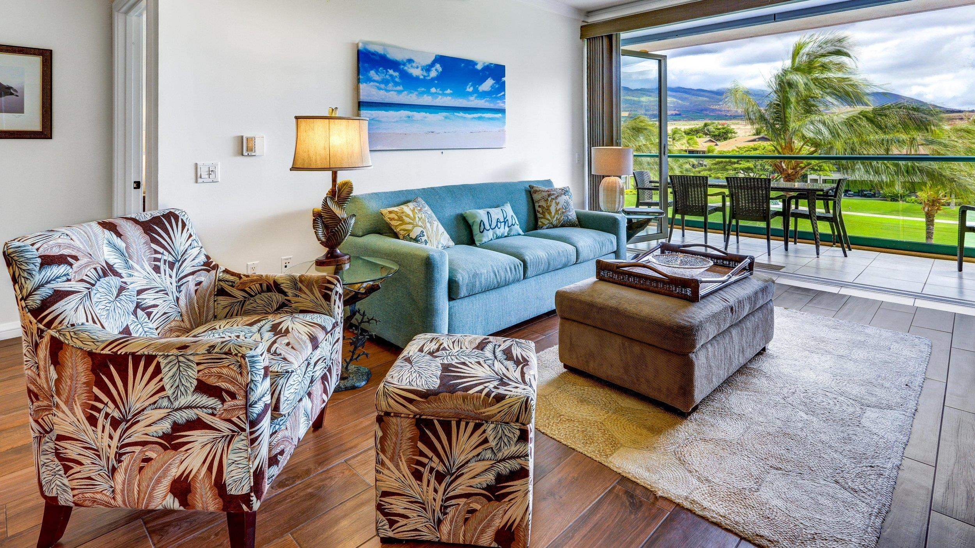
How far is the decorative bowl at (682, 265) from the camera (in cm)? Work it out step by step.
Endpoints: (647, 258), (712, 265)
True size ≈ 34.8 cm
Size in pixels = √((712 − 647)² + (265 − 258)²) = 65 px
Focal length ≈ 530 px
Depth = focal length × true size ÷ size in pixels = 530 × 34.8 ÷ 65 = 283.8 cm
